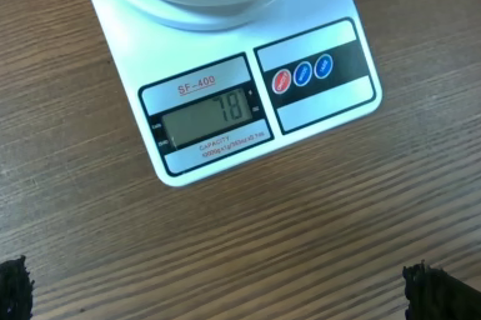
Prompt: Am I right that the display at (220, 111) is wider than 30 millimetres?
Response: No.

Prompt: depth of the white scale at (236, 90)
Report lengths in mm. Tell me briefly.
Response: Along the camera's viewing axis, the white scale at (236, 90) is 242 millimetres out.

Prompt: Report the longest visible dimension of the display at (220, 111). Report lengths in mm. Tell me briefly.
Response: Along its longest axis, the display at (220, 111) measures 50 millimetres.

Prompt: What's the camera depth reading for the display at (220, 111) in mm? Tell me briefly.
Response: Looking through the camera, the display at (220, 111) is about 241 millimetres away.

